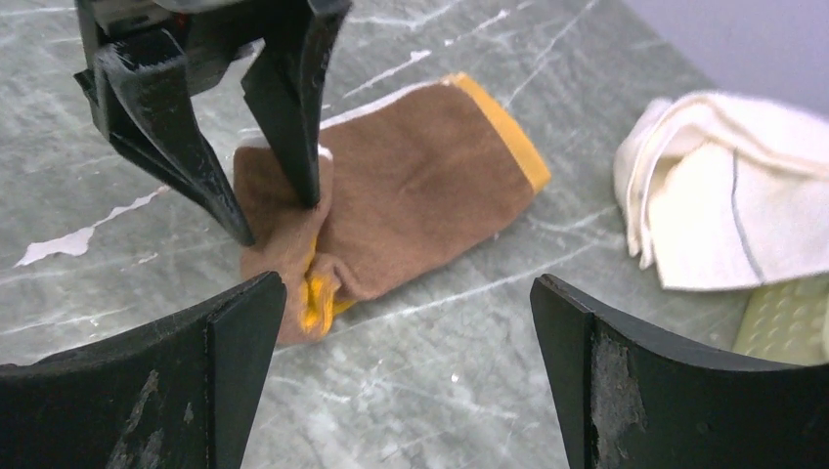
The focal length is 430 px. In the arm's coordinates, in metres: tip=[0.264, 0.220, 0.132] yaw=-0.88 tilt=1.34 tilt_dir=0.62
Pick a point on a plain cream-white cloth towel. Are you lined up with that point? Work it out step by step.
Plain cream-white cloth towel: pixel (720, 163)
Going straight down, the gripper lands at: (356, 351)
Error right in the picture ~ 0.277 m
Error up in the picture ~ 0.152 m
Picture right, in the arm's axes = (cos(yaw), sin(yaw)) = (cos(-0.88), sin(-0.88)) = (0.637, -0.771)
Picture up, in the arm's axes = (-sin(yaw), cos(yaw)) = (0.771, 0.637)
Move = error right * picture right + error up * picture up = 0.277 * (0.637, -0.771) + 0.152 * (0.771, 0.637) = (0.294, -0.117) m
New position = tip + move = (0.264, 0.220) + (0.294, -0.117) = (0.558, 0.103) m
Length of the move = sqrt(0.294**2 + (-0.117)**2) = 0.316 m
Lined up (within 0.02 m)? 0.316 >= 0.02, so no
